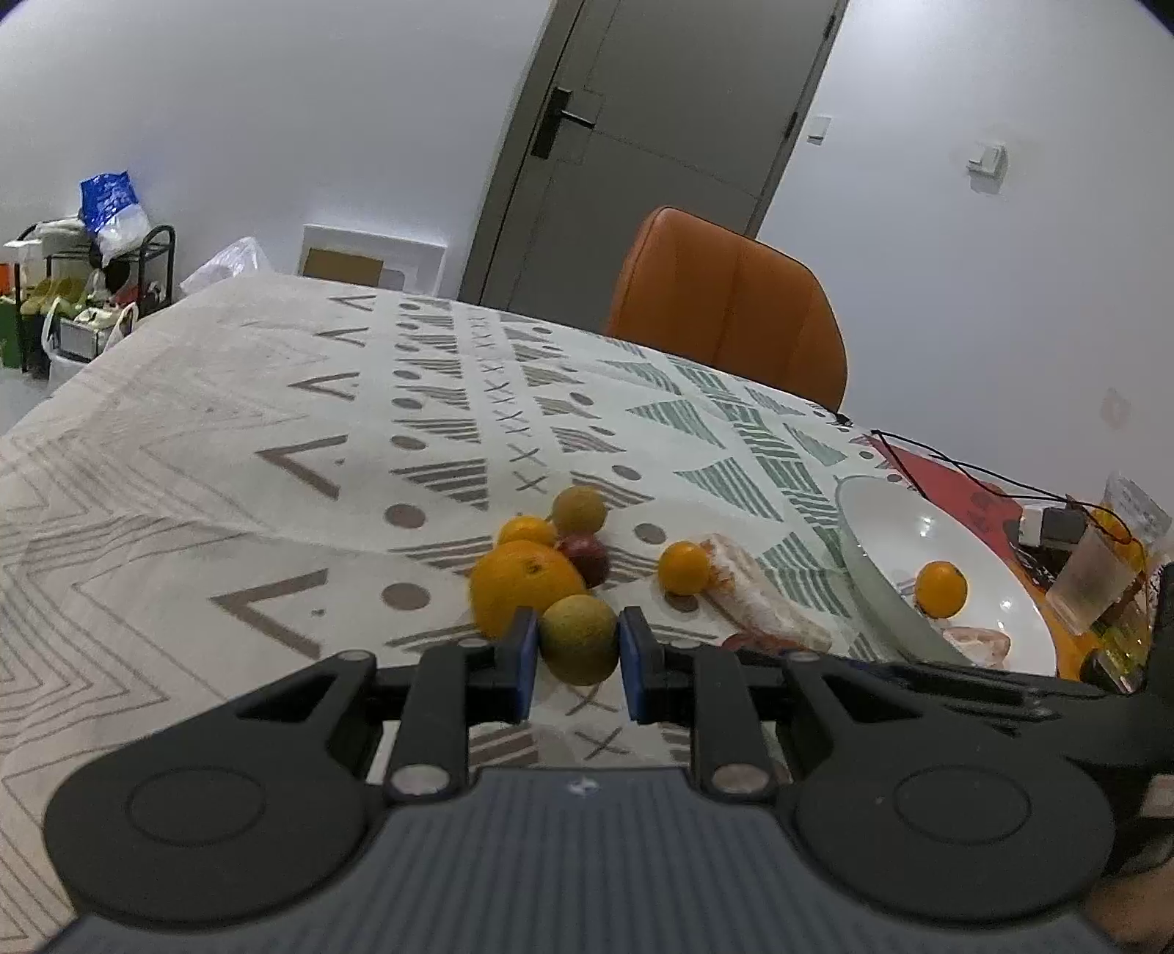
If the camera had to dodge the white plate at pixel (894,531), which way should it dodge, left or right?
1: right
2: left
2
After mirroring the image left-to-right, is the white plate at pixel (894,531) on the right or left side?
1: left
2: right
1
